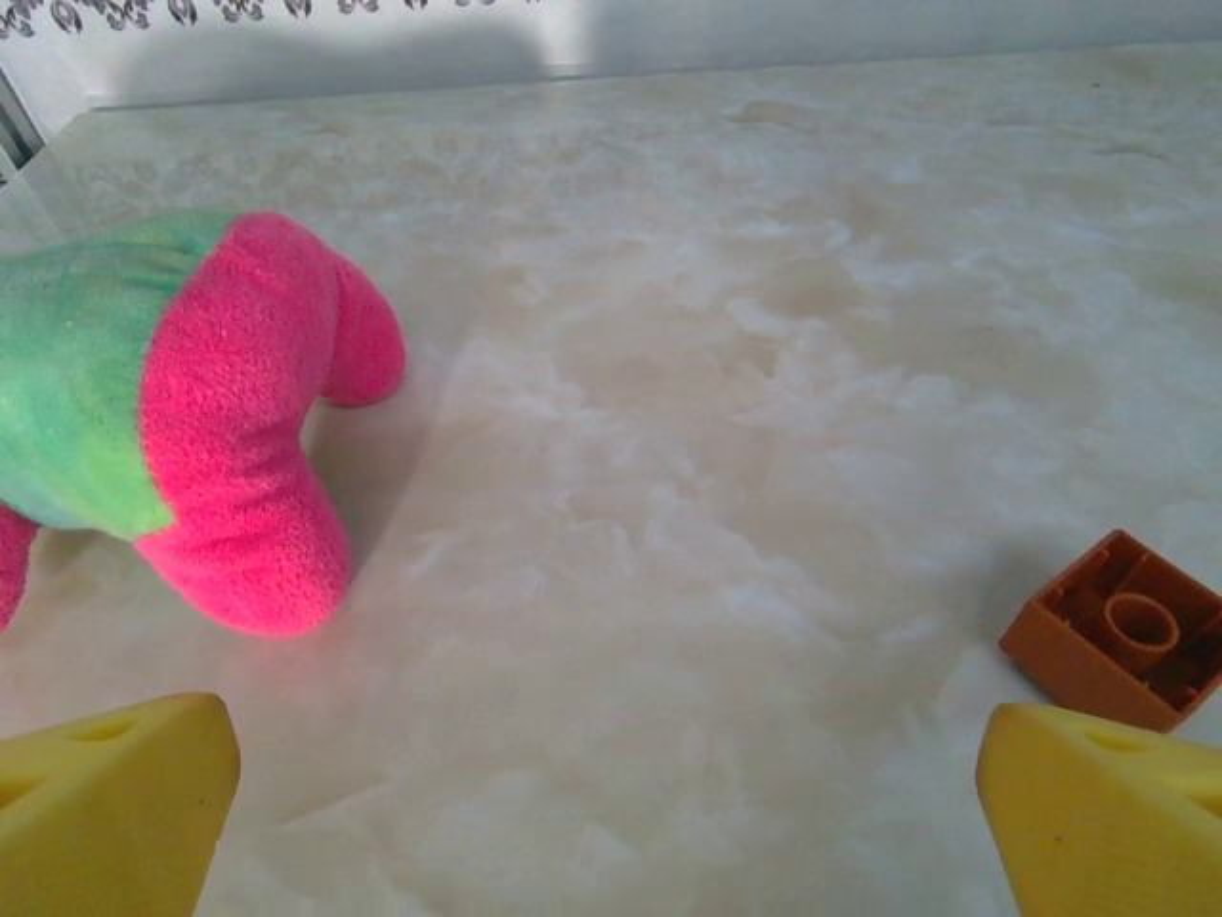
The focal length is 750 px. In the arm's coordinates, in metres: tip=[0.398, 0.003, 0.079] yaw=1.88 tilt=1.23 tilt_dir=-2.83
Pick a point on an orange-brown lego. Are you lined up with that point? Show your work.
Orange-brown lego: pixel (1117, 639)
Spot straight below the gripper: (609, 892)
Error right in the picture ≈ 0.100 m
Error up in the picture ≈ 0.037 m
Picture right, in the arm's axes = (cos(yaw), sin(yaw)) = (cos(1.88), sin(1.88)) = (-0.304, 0.953)
Picture up, in the arm's axes = (-sin(yaw), cos(yaw)) = (-0.953, -0.304)
Move = error right × picture right + error up × picture up = 0.100 × (-0.304, 0.953) + 0.037 × (-0.953, -0.304) = (-0.066, 0.084) m
Target = tip + move = (0.398, 0.003) + (-0.066, 0.084) = (0.332, 0.087) m
Length of the move = √((-0.066)² + 0.084²) = 0.107 m
Lined up (within 0.02 m)? 0.107 ≥ 0.02, so no
